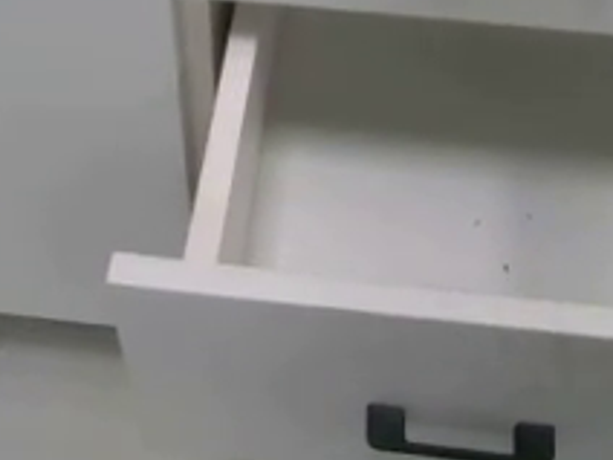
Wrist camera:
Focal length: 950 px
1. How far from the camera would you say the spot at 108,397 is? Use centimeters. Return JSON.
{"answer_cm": 93.0}
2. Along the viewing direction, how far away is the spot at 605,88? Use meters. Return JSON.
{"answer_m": 0.739}
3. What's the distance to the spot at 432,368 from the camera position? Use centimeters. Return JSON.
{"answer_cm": 46.9}
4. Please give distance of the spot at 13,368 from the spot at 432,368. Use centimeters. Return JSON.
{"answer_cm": 59.6}
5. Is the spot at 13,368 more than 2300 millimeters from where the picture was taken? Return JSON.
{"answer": false}
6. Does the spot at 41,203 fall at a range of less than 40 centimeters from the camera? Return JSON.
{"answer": false}
